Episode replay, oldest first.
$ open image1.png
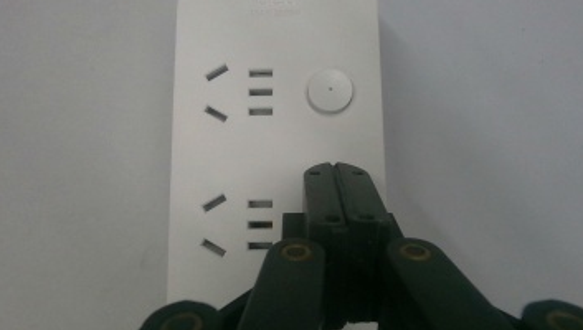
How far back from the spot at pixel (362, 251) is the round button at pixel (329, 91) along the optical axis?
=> 1.7 in
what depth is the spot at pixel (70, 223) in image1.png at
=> 5.6 in
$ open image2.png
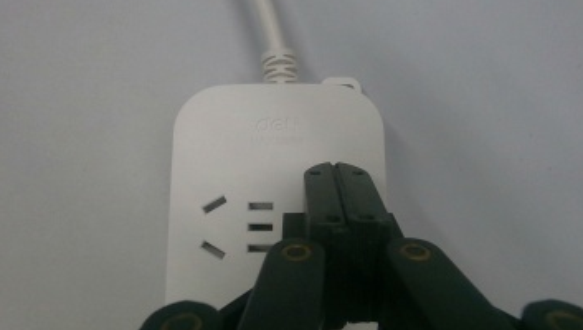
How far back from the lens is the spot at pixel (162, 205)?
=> 5.6 in
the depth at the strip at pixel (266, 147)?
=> 4.5 in
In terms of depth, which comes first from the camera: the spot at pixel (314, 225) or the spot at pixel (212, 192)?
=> the spot at pixel (314, 225)
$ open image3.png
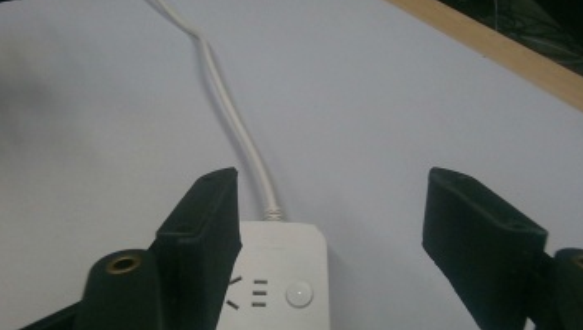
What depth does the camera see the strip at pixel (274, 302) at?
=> 7.7 in
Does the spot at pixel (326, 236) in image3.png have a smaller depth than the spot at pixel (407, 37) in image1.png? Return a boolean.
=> false
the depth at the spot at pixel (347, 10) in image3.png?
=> 18.2 in
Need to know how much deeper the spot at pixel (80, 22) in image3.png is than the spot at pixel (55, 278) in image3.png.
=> 7.3 in
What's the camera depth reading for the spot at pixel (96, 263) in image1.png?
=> 5.5 in
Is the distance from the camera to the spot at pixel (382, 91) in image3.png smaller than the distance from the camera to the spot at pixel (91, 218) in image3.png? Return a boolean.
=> false
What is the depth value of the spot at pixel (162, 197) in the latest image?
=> 10.7 in
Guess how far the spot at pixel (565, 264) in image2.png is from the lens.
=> 5.4 in
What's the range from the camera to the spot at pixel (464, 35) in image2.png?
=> 6.0 in
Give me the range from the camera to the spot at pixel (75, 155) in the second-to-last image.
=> 5.7 in
